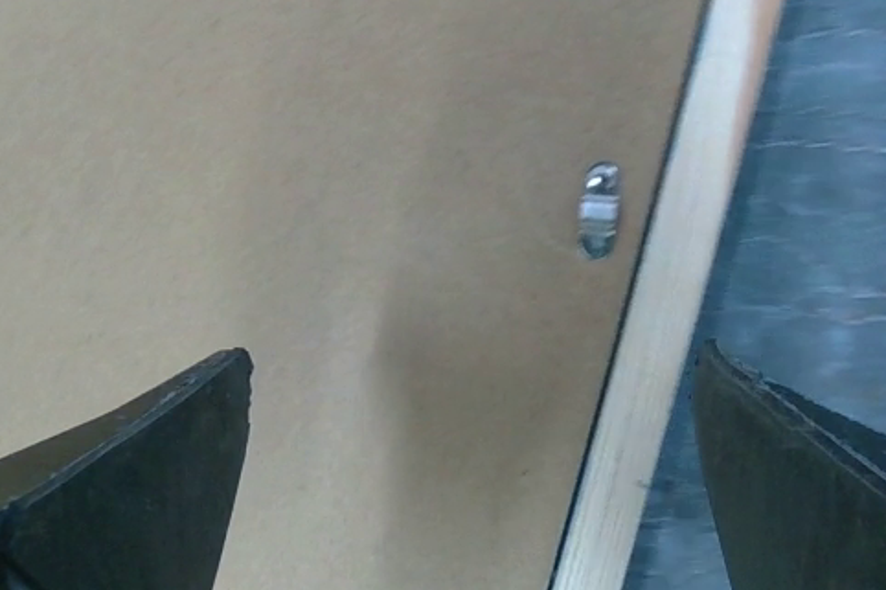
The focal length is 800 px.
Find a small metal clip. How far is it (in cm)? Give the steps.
Position in the image: (603, 181)
Edges: (596, 258), (602, 163)
Size in the image = √((602 − 596)² + (258 − 163)²) = 95 px
Real size ≈ 2.3 cm
Depth = focal length × real size ÷ size in the image = 800 × 2.3 ÷ 95 = 19.4 cm
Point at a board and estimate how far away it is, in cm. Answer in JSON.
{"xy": [164, 98], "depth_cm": 21.5}
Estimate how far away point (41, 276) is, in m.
0.216
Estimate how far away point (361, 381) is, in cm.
20.0
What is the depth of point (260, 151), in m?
0.209
